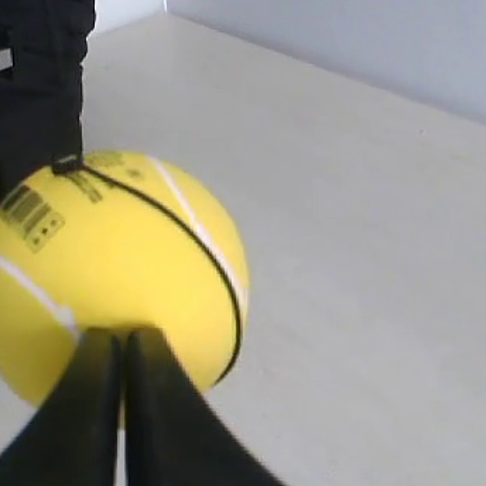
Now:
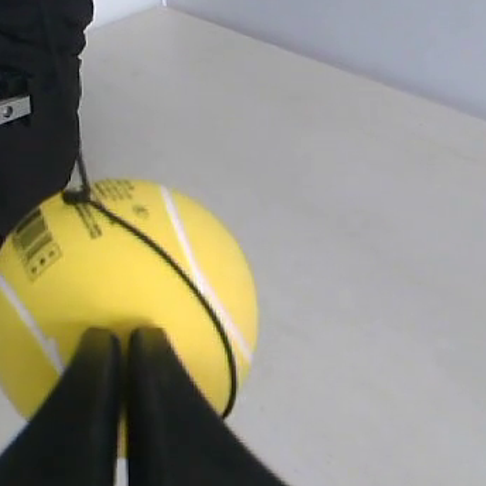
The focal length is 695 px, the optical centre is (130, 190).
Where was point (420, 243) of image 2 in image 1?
[421, 248]
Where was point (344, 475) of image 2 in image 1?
[345, 480]
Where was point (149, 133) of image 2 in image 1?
[150, 139]
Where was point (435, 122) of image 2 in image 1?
[436, 127]
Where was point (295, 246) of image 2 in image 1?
[297, 251]
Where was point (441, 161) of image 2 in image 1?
[442, 166]
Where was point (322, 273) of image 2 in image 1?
[324, 278]
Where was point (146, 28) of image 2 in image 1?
[147, 35]
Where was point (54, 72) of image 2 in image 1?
[55, 79]
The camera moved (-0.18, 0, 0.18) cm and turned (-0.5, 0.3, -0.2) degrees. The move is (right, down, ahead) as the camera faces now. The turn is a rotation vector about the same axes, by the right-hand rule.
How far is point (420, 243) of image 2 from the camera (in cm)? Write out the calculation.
Match in image 1: (421, 248)
Lens distortion: small
Corrected for the turn = (421, 248) rotated by (0.5, -0.3, 0.2) degrees = (416, 243)
Disparity in x = 416 - 420 = -4 px, too small to triangulate
Depth: about 49.8 cm
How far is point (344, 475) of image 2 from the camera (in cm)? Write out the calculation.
Match in image 1: (345, 480)
Lens distortion: small
Corrected for the turn = (345, 480) rotated by (0.5, -0.3, 0.2) degrees = (339, 473)
Disparity in x = 339 - 344 = -5 px, too small to triangulate
Depth: about 35.4 cm
